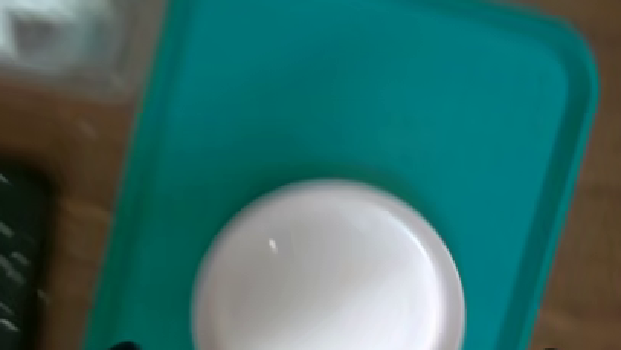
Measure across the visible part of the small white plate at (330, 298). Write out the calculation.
True size ≈ 19.7 cm
Edge pixels: (193, 315), (464, 315)
Size in pixels = 464 - 193 = 271 px
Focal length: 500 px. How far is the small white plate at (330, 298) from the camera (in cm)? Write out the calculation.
Distance = focal length × true size / size in pixels = 500 × 19.7 / 271 = 36.3 cm
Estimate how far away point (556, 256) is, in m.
0.37
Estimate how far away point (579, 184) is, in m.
0.37
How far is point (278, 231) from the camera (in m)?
0.35
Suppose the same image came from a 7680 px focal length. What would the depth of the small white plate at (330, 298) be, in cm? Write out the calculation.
Distance = focal length × true size / size in pixels = 7680 × 19.7 / 271 = 558.3 cm
